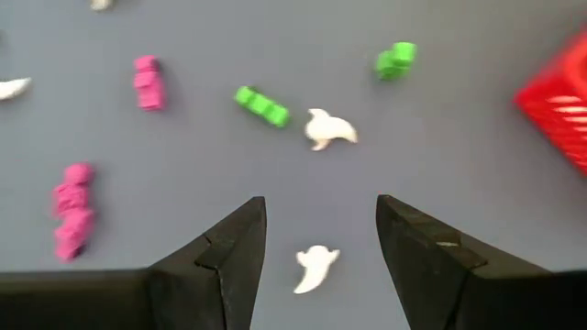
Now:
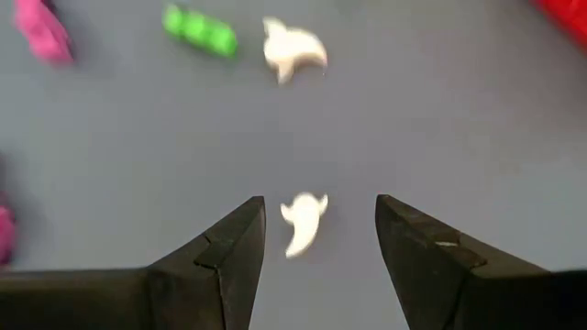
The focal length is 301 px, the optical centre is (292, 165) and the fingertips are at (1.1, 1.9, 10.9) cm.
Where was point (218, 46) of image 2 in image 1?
[273, 122]
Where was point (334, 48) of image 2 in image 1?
[364, 131]
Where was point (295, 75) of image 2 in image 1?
[329, 147]
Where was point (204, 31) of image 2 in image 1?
[264, 109]
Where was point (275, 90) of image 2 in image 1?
[309, 156]
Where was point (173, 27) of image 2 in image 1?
[242, 102]
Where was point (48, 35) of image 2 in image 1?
[152, 91]
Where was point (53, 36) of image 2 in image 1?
[156, 92]
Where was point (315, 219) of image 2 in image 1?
[326, 265]
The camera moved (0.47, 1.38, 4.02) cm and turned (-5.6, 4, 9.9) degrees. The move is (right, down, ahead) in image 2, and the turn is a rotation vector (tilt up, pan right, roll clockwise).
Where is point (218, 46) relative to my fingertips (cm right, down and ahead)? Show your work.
Same point in image 1: (273, 122)
Lens distortion: small
Without the rotation = (273, 122) rotated by (5.6, -4, -9.9) degrees = (241, 97)
Disparity in y = 97 − 46 = 51 px
Pixels from centre = 97 − 165 = -68 px
Depth = (focal length × move down − pixels from centre × move ahead) / disparity = (301 × 1.38 − (-68) × 4.02) / 51 = (415.38 − (-273.36)) / 51 = 688.74 / 51 = 13.5 cm
Right of the camera = (x − centre x) × depth / focal length = (218 − 292) × 13.5 / 301 = -3.3 cm
Down from the camera = (y − centre y) × depth / focal length = (46 − 165) × 13.5 / 301 = -5.3 cm
From the fingertips = (right, down, depth) − fingertips = (-3.3, -5.3, 13.5) − (1.1, 1.9, 10.9) = (-4.4, -7.2, 2.6) cm
Between the fingers? no
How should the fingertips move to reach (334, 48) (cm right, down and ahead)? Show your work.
Same point in image 1: (364, 131)
Lens distortion: small
Without the rotation = (364, 131) rotated by (5.6, -4, -9.9) degrees = (334, 91)
Disparity in y = 91 − 48 = 43 px
Pixels from centre = 91 − 165 = -74 px
Depth = (focal length × move down − pixels from centre × move ahead) / disparity = (301 × 1.38 − (-74) × 4.02) / 43 = (415.38 − (-297.48)) / 43 = 712.86 / 43 = 16.6 cm
Right of the camera = (x − centre x) × depth / focal length = (334 − 292) × 16.6 / 301 = 2.3 cm
Down from the camera = (y − centre y) × depth / focal length = (48 − 165) × 16.6 / 301 = -6.5 cm
From the fingertips = (right, down, depth) − fingertips = (2.3, -6.5, 16.6) − (1.1, 1.9, 10.9) = (1.2, -8.4, 5.7) cm
Between the fingers? no
